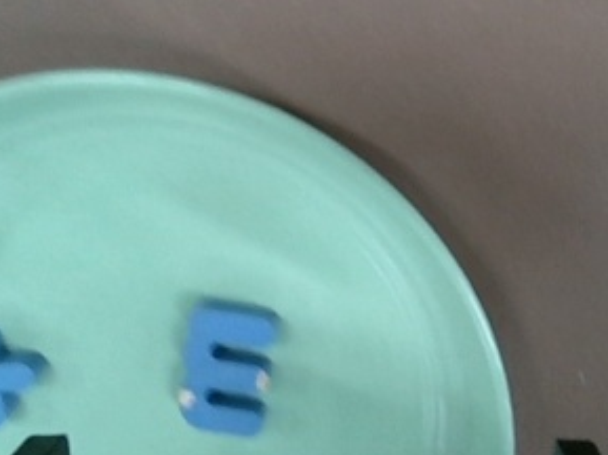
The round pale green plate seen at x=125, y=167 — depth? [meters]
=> 0.221 m
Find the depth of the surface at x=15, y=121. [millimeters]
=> 210 mm
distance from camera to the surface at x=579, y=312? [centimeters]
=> 22.5 cm
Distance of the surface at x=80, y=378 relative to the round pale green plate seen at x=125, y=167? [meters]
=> 0.065 m
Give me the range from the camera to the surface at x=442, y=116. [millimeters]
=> 213 mm
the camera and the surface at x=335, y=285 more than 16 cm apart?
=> yes
